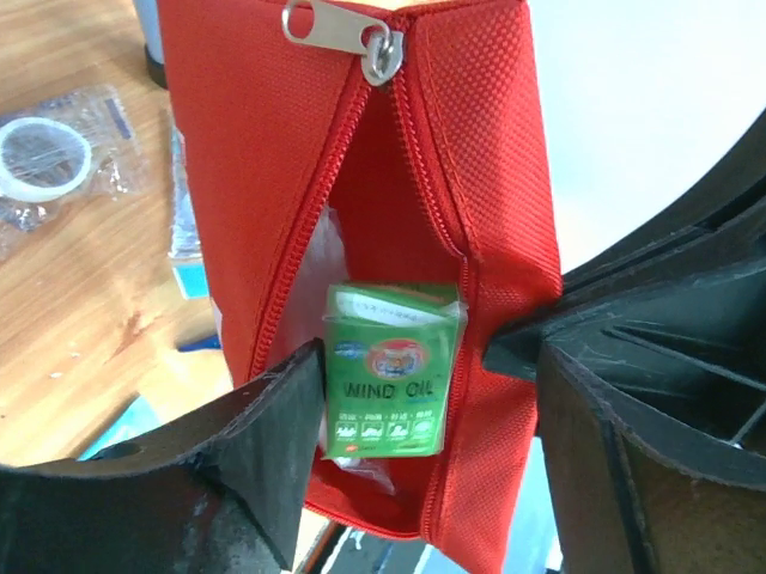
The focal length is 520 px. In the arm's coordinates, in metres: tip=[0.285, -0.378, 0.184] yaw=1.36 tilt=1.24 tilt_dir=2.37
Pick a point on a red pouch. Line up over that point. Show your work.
Red pouch: at (419, 148)
Where the gripper would land: (115, 331)
Error right in the picture ≈ -0.042 m, after correcting for the viewing angle (in raw pixels, the point is right of the landing spot)
Error up in the picture ≈ 0.044 m
Picture right, in the arm's axes = (cos(yaw), sin(yaw)) = (cos(1.36), sin(1.36)) = (0.209, 0.978)
Picture up, in the arm's axes = (-sin(yaw), cos(yaw)) = (-0.978, 0.209)
Move = error right × picture right + error up × picture up = -0.042 × (0.209, 0.978) + 0.044 × (-0.978, 0.209) = (-0.052, -0.032) m
Goal = tip + move = (0.285, -0.378) + (-0.052, -0.032) = (0.233, -0.410) m
Length of the move = √((-0.052)² + (-0.032)²) = 0.061 m
Lined up before moving (within 0.02 m)? 0.061 ≥ 0.02, so no
